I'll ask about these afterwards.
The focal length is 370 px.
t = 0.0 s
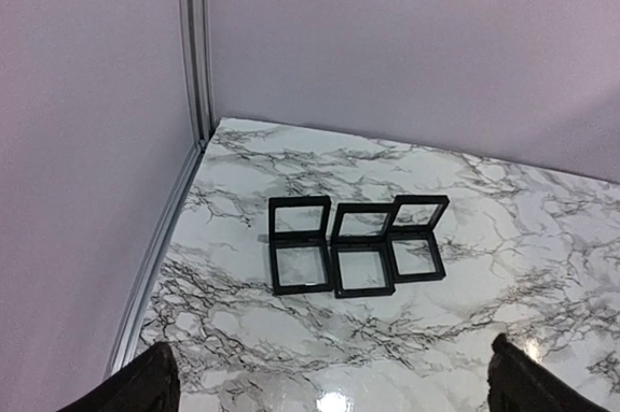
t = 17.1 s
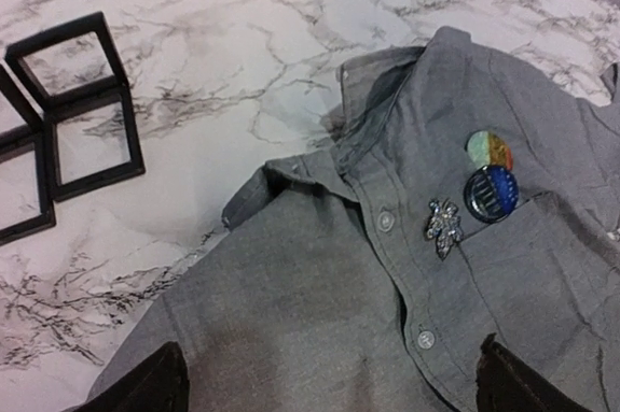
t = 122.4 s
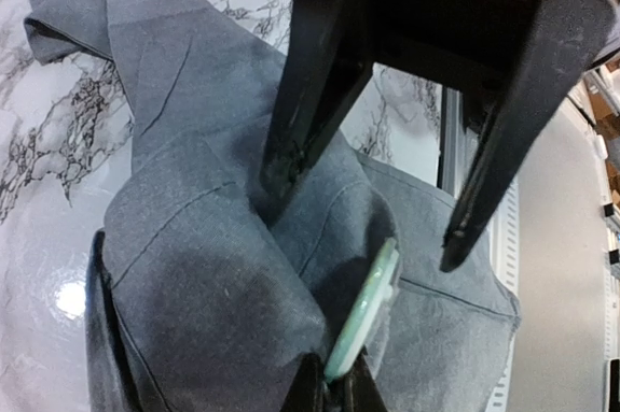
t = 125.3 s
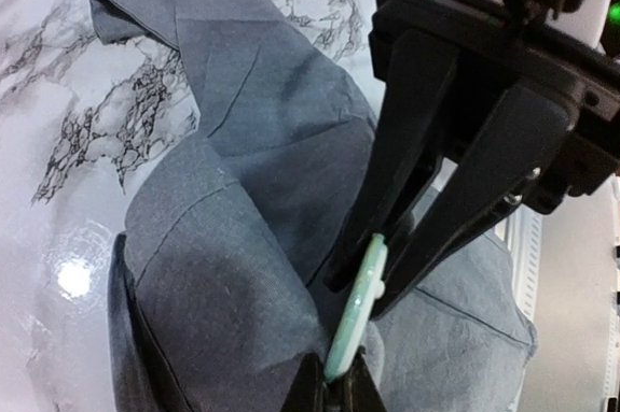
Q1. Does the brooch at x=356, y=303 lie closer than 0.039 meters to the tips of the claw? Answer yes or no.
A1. yes

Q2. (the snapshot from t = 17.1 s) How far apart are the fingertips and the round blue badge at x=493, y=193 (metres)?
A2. around 0.202 meters

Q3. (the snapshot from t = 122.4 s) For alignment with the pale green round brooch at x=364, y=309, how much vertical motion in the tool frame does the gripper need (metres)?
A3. up by 0.021 meters

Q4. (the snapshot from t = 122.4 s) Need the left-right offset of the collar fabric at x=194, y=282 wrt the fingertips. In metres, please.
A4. left by 0.040 meters

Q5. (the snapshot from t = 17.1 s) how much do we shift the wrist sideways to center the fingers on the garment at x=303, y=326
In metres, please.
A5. left by 0.015 meters

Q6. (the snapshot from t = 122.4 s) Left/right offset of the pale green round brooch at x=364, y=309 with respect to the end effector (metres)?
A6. right by 0.008 meters

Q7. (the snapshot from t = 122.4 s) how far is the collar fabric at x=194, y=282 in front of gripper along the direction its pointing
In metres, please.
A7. around 0.014 meters

